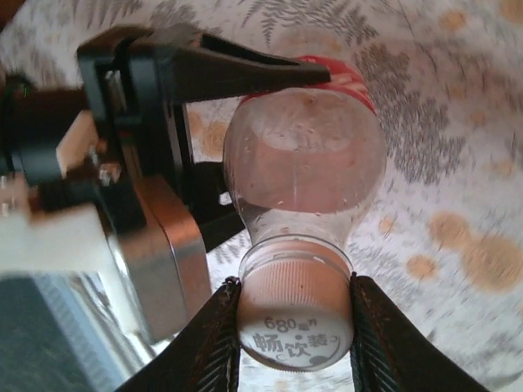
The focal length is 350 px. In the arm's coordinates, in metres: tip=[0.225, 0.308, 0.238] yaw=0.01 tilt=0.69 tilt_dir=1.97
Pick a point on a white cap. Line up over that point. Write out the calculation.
White cap: at (291, 302)
Where the gripper would land: (292, 297)
Gap right in the picture ≈ 0.003 m
Gap up in the picture ≈ 0.000 m
Picture right, in the arm's axes = (cos(yaw), sin(yaw)) = (cos(0.01), sin(0.01)) = (1.000, 0.010)
Picture up, in the arm's axes = (-sin(yaw), cos(yaw)) = (-0.010, 1.000)
Move = gap right · picture right + gap up · picture up = 0.003 · (1.000, 0.010) + 0.000 · (-0.010, 1.000) = (0.003, 0.000) m
New position = tip + move = (0.225, 0.308) + (0.003, 0.000) = (0.228, 0.308) m
Distance to move = √(0.003² + 0.000²) = 0.003 m
Already lined up (within 0.02 m)? 0.003 < 0.02, so yes
